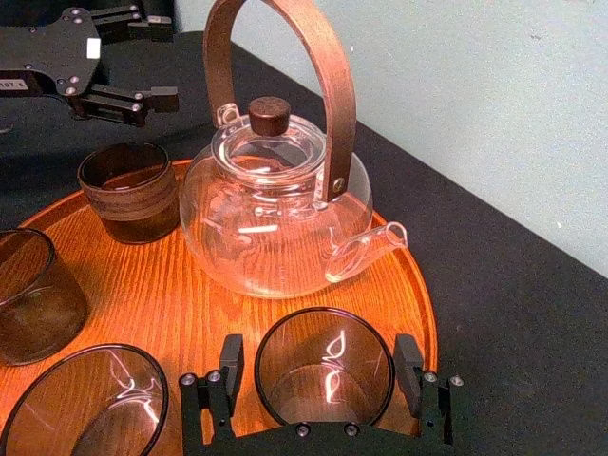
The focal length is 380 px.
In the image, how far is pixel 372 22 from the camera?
40.8cm

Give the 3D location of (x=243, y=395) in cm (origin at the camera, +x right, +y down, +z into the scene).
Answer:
(-3.7, 9.5, 21.9)

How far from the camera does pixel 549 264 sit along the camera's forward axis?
30.5cm

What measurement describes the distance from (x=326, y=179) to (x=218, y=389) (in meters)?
0.119

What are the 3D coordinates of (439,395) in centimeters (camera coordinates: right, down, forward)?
(5.4, 6.6, 15.0)

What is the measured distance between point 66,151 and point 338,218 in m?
0.351

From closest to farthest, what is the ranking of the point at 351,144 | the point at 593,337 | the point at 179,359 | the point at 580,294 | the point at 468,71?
the point at 351,144, the point at 179,359, the point at 593,337, the point at 580,294, the point at 468,71

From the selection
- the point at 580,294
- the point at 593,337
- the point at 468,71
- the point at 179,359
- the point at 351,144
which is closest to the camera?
the point at 351,144

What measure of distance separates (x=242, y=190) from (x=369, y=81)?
0.289 m

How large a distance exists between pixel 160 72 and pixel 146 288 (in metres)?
0.439

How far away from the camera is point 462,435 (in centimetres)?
13.8

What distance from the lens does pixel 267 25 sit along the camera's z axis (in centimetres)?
58.1

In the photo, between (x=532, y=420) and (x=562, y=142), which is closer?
(x=532, y=420)

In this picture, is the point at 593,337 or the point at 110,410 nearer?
the point at 110,410

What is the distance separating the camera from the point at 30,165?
39.5 cm

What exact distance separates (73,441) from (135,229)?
15.0 centimetres

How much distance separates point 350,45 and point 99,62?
0.964 feet

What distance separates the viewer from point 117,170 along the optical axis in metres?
0.317

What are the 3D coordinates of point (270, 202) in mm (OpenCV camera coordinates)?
(-22, -19, 229)

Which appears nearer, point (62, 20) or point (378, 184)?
point (62, 20)

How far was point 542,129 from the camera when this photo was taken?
301 mm

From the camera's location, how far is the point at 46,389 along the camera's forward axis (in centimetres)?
16.8

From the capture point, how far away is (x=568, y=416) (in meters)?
0.219
